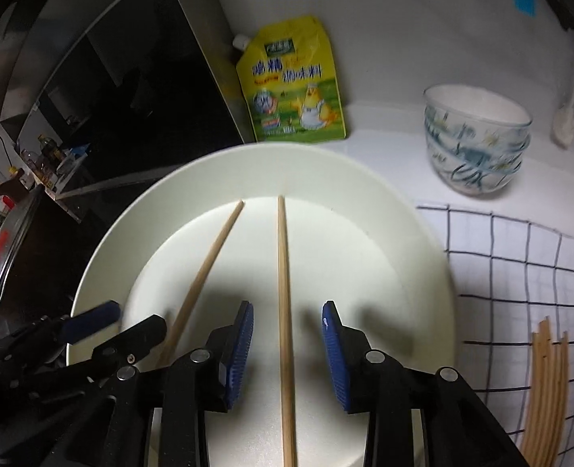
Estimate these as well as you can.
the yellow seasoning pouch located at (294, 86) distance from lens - 27.5 cm
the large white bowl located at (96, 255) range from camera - 18.5 cm
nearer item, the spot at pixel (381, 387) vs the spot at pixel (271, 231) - the spot at pixel (381, 387)
